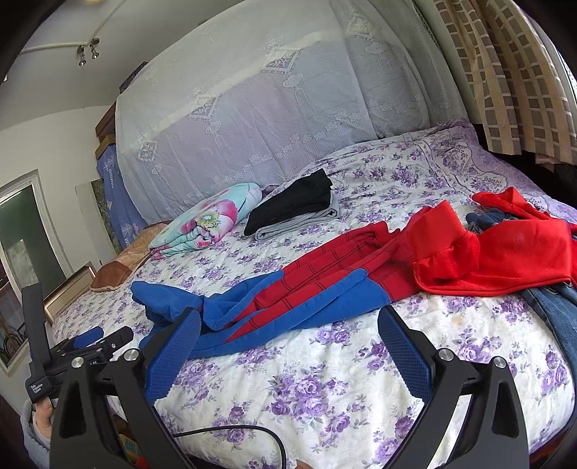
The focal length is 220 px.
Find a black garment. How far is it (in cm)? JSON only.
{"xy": [307, 194], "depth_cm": 59.8}
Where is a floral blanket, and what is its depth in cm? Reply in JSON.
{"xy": [329, 388], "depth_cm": 17.8}
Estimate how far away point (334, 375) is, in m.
0.191
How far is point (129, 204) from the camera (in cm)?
133.1
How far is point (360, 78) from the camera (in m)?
0.649
